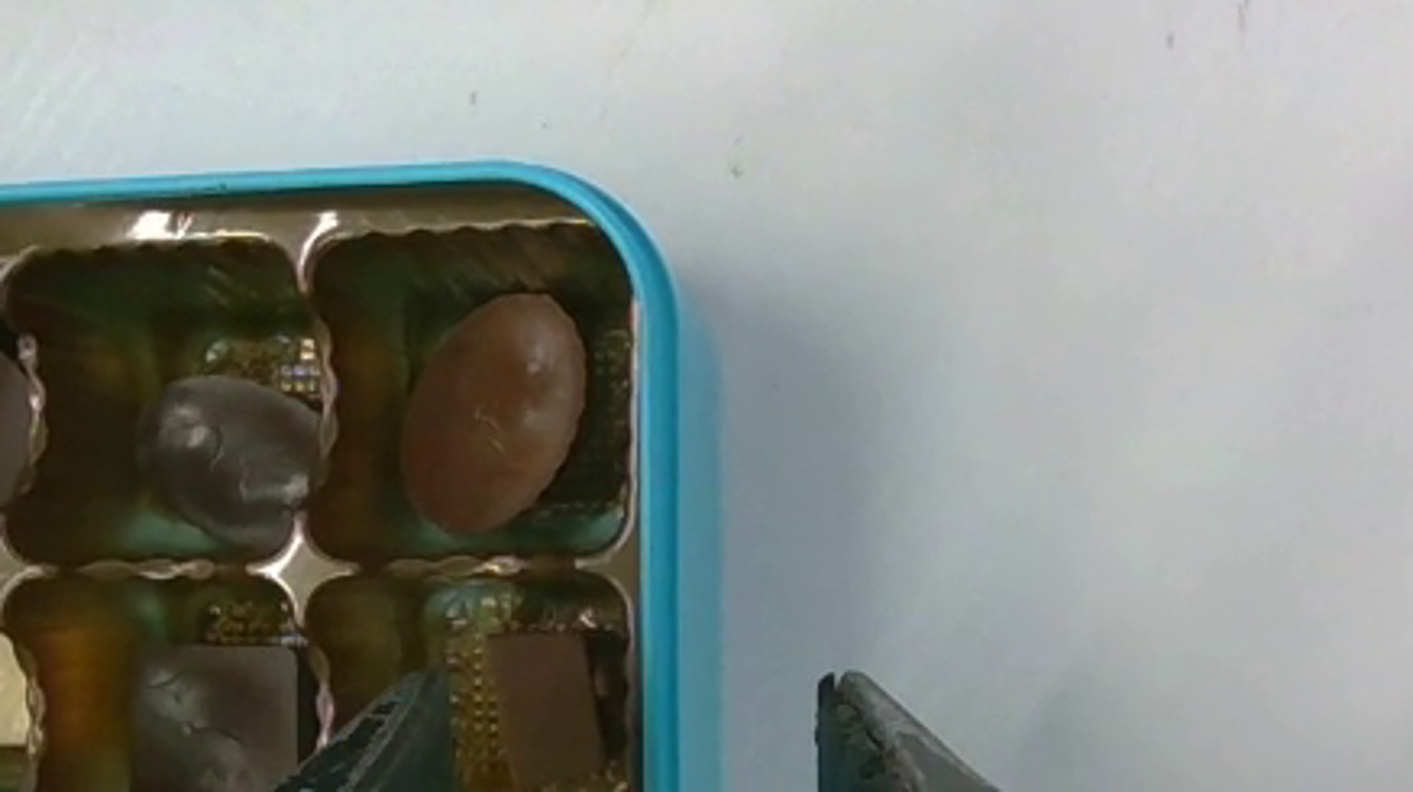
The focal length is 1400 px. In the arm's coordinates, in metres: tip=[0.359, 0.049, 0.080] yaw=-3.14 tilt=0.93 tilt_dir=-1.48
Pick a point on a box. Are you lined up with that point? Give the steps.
Box: pixel (664, 570)
Going straight down, the gripper lands at: (651, 686)
Error right in the image ≈ 0.002 m
Error up in the image ≈ 0.014 m
Image right, in the arm's axes = (cos(yaw), sin(yaw)) = (cos(-3.14), sin(-3.14)) = (-1.000, -0.002)
Image up, in the arm's axes = (-sin(yaw), cos(yaw)) = (0.002, -1.000)
Move = error right · image right + error up · image up = 0.002 · (-1.000, -0.002) + 0.014 · (0.002, -1.000) = (-0.002, -0.014) m
Target = tip + move = (0.359, 0.049) + (-0.002, -0.014) = (0.357, 0.035) m
Length of the move = √((-0.002)² + (-0.014)²) = 0.014 m
Lined up (within 0.02 m)? 0.014 < 0.02, so yes
